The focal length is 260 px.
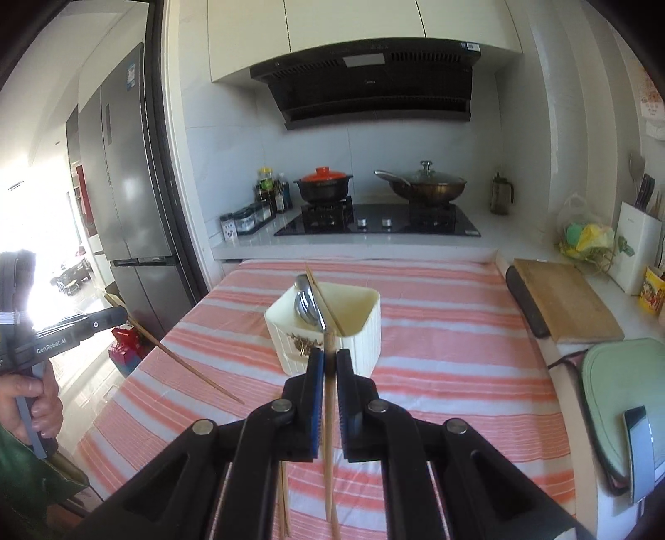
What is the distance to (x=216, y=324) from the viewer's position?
59.1 centimetres

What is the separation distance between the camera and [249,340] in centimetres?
52.6

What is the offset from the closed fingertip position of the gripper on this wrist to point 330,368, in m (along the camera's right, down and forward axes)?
(0.000, 0.002, -0.012)

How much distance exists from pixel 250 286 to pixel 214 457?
71.0 cm

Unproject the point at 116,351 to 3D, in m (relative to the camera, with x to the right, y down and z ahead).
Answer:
(-1.520, 0.462, 1.320)

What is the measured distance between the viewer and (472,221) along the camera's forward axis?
2.909 feet

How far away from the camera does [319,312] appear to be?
443mm

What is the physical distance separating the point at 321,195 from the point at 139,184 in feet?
2.67

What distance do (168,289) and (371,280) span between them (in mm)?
993

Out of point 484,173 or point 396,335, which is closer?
point 396,335

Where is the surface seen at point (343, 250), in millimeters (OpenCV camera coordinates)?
(51, -116, 802)

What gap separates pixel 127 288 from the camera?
4.117 ft

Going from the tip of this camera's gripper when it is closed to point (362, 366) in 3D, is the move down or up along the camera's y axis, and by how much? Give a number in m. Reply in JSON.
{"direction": "down", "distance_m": 0.084}

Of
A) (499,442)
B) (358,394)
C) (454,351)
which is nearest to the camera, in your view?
(358,394)

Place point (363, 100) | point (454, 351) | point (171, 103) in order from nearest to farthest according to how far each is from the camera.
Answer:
point (454, 351), point (171, 103), point (363, 100)

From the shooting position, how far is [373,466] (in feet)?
0.90

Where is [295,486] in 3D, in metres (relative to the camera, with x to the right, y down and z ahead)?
(-0.042, 0.261, 0.259)

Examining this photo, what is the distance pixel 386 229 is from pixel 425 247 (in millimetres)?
176

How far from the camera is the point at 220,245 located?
3.166ft

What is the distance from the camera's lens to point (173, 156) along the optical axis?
0.70 m

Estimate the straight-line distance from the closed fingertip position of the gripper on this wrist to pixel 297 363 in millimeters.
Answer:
294

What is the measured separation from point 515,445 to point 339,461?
0.851ft

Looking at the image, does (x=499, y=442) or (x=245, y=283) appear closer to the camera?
(x=499, y=442)

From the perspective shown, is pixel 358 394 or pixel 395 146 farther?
pixel 395 146

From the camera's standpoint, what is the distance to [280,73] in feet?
2.48

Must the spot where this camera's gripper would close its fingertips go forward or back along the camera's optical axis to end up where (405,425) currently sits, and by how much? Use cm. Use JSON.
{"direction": "back", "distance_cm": 6.2}

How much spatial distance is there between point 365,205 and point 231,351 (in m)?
0.95
